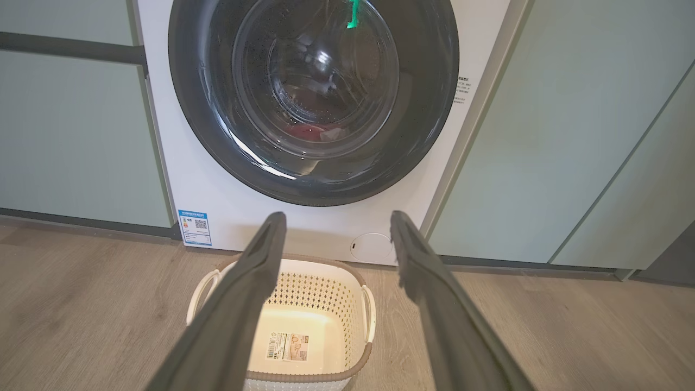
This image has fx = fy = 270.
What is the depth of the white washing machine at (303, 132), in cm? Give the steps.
Physical size: about 61.9 cm
Edge pixels: (158, 132), (459, 132)
Size in pixels = 459 - 158 = 301 px
Depth = focal length * physical size / size in pixels = 270 * 61.9 / 301 = 55.5 cm
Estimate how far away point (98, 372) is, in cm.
46.5
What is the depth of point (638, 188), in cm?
67.6
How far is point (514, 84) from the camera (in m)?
0.52
